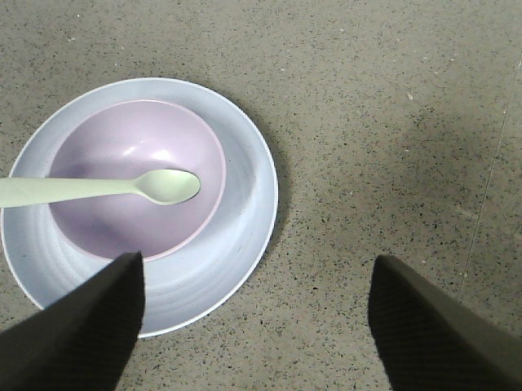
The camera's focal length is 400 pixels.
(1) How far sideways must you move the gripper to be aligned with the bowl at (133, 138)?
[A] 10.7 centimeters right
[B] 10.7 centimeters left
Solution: [B]
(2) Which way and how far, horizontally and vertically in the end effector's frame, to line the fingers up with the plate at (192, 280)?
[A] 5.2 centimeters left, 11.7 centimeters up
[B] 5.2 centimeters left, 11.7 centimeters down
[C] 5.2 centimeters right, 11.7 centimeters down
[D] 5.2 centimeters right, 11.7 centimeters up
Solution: [B]
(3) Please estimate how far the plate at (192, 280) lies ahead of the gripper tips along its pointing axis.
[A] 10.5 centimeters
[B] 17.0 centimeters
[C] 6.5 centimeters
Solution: [B]
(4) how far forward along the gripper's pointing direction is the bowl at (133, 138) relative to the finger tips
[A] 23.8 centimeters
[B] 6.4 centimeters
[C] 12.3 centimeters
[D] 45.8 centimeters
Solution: [A]
